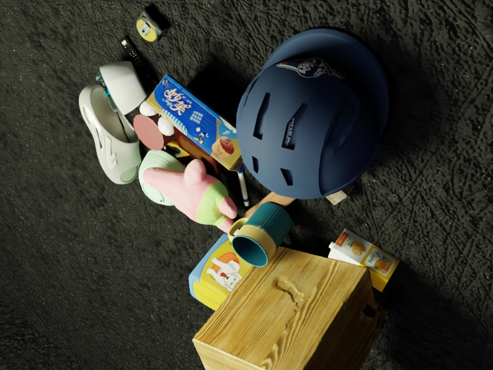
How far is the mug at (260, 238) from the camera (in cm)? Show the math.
Endpoints: (278, 204), (240, 258)
True size ≈ 13.2 cm
Size in pixels = √((278 − 240)² + (258 − 204)²) = 66 px
Focal length ≈ 570 px
Distance from the camera = focal length × true size ÷ size in pixels = 570 × 13.2 ÷ 66 = 114.0 cm
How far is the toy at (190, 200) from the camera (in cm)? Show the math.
Endpoints: (150, 167), (229, 231)
True size ≈ 22.1 cm
Size in pixels = √((229 − 150)² + (231 − 167)²) = 102 px
Distance from the camera = focal length × true size ÷ size in pixels = 570 × 22.1 ÷ 102 = 123.5 cm
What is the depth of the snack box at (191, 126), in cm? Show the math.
Endpoints: (153, 91), (243, 163)
True size ≈ 22.0 cm
Size in pixels = √((243 − 153)² + (163 − 91)²) = 115 px
Distance from the camera = focal length × true size ÷ size in pixels = 570 × 22.0 ÷ 115 = 109.0 cm
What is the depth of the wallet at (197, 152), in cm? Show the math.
Endpoints: (175, 134), (218, 170)
True size ≈ 11.8 cm
Size in pixels = √((218 − 175)² + (170 − 134)²) = 56 px
Distance from the camera = focal length × true size ÷ size in pixels = 570 × 11.8 ÷ 56 = 120.1 cm
